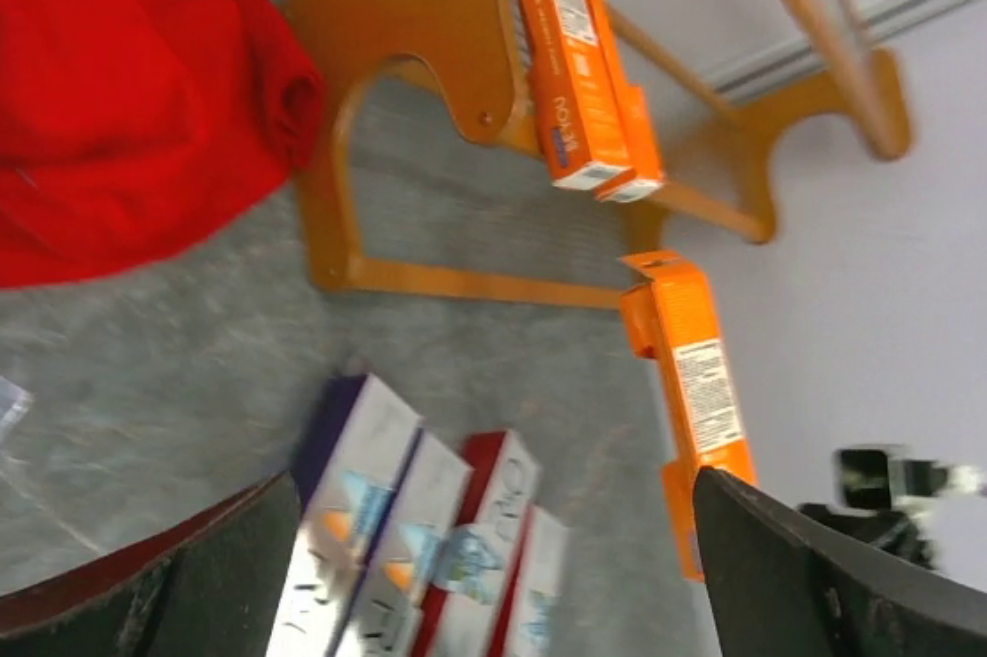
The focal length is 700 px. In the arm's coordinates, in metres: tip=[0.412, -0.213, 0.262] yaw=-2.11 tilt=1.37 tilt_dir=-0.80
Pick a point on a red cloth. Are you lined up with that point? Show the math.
Red cloth: at (110, 114)
Where the gripper would land if lowered straight down: (39, 576)
Offset right in the picture ≈ -0.029 m (measured parallel to the ground, though from here the point appears right of the landing spot)
Offset up in the picture ≈ 0.201 m
Picture right, in the arm's axes = (cos(yaw), sin(yaw)) = (cos(-2.11), sin(-2.11)) = (-0.513, -0.858)
Picture up, in the arm's axes = (-sin(yaw), cos(yaw)) = (0.858, -0.513)
Move = offset right × picture right + offset up × picture up = -0.029 × (-0.513, -0.858) + 0.201 × (0.858, -0.513) = (0.187, -0.078) m
New position = tip + move = (0.412, -0.213) + (0.187, -0.078) = (0.599, -0.291) m
Length of the move = √(0.187² + (-0.078)²) = 0.203 m
Lined up (within 0.02 m)? 0.203 ≥ 0.02, so no
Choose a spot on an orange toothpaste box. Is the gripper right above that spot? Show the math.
Orange toothpaste box: at (671, 320)
Where the gripper would land if lowered straight down: (39, 576)
Offset right in the picture ≈ 0.186 m
Offset up in the picture ≈ 0.127 m
Picture right, in the arm's axes = (cos(yaw), sin(yaw)) = (cos(-2.11), sin(-2.11)) = (-0.513, -0.858)
Picture up, in the arm's axes = (-sin(yaw), cos(yaw)) = (0.858, -0.513)
Move = offset right × picture right + offset up × picture up = 0.186 × (-0.513, -0.858) + 0.127 × (0.858, -0.513) = (0.014, -0.225) m
New position = tip + move = (0.412, -0.213) + (0.014, -0.225) = (0.426, -0.438) m
Length of the move = √(0.014² + (-0.225)²) = 0.225 m
Lined up (within 0.02 m)? 0.225 ≥ 0.02, so no
